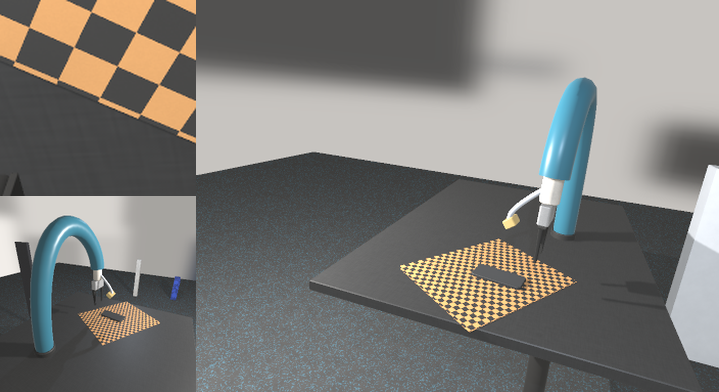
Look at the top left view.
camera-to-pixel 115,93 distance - 19 cm
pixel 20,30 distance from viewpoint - 19 cm
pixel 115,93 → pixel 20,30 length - 4 cm
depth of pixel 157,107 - 19 cm
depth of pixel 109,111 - 20 cm
